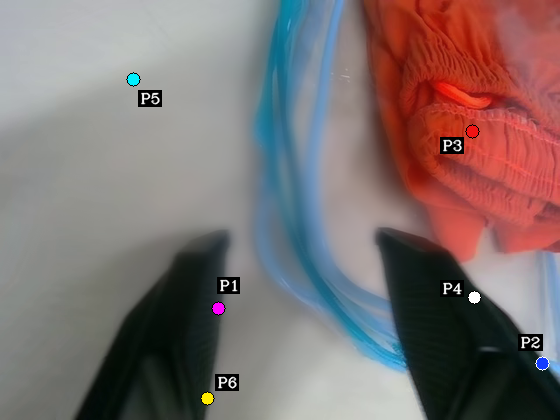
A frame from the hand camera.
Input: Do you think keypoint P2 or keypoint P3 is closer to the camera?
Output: keypoint P2
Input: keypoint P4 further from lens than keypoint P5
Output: No
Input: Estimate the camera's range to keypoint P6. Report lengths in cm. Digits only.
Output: 7.8
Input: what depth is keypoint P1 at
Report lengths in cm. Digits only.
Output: 8.4
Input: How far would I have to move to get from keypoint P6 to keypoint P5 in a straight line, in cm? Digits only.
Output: 10.5
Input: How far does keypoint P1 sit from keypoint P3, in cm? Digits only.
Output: 12.2
